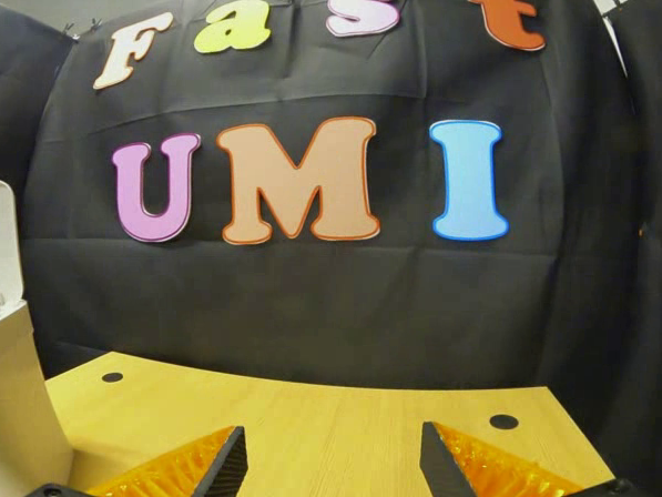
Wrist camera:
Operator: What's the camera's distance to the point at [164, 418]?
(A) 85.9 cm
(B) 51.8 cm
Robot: B
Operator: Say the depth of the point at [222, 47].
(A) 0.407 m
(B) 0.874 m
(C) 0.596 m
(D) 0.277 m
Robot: B
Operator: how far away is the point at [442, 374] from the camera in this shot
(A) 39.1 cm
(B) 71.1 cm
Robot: B
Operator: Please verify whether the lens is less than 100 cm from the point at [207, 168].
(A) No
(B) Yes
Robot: B
